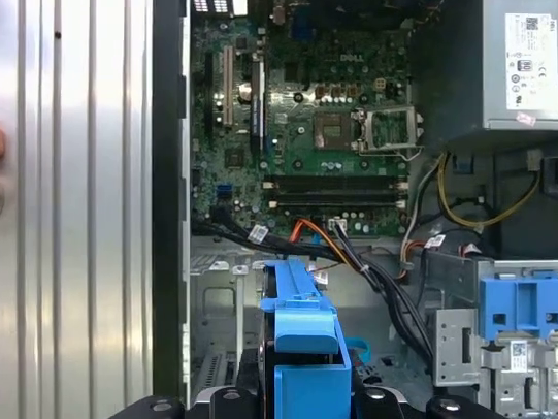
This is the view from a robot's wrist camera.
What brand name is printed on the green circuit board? The board has the name DELL printed on it.
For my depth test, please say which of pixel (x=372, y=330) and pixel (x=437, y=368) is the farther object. pixel (x=372, y=330)
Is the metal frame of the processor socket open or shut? The frame is open, swung away from the socket.
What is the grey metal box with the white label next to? It is next to the green circuit board, inside the computer case.
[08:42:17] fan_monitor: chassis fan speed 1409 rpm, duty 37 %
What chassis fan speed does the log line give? 1409 rpm
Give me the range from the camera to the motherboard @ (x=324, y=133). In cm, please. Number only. 46.1
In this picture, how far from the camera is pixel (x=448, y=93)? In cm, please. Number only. 38.6
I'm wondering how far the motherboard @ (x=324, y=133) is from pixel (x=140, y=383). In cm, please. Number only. 35.5
